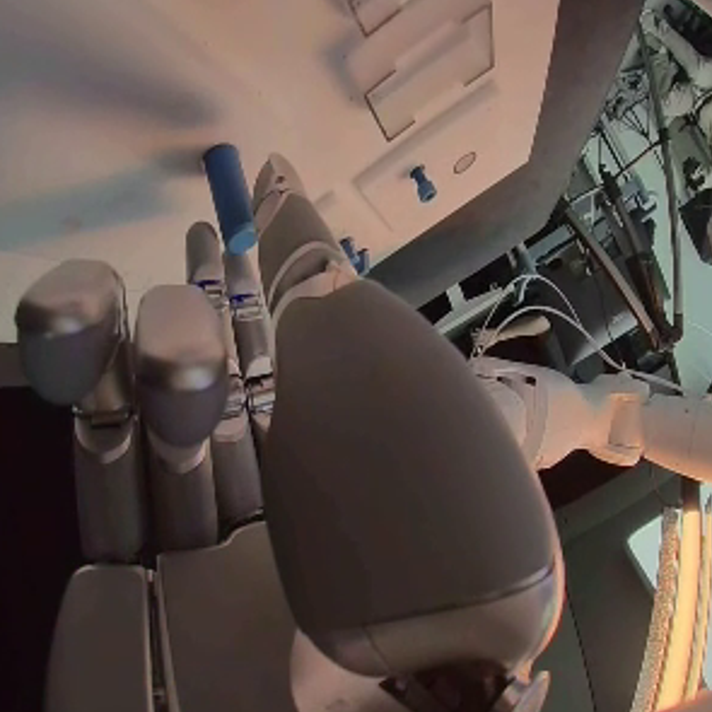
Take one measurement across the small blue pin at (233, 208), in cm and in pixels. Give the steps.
Real size ≈ 4.5 cm
Opposite edges: (218, 146), (244, 252)
Size in pixels = sqrt((244 - 218)^2 + (252 - 146)^2) = 109 px
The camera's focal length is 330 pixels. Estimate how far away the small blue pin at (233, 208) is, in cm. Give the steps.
Distance from the camera = focal length * real size / size in pixels = 330 * 4.5 / 109 = 13.6 cm
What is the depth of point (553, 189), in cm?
43.8
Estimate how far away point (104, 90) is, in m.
0.09
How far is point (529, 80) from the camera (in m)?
0.18
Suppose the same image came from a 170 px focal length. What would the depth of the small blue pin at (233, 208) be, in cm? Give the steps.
Distance from the camera = focal length * real size / size in pixels = 170 * 4.5 / 109 = 7.0 cm
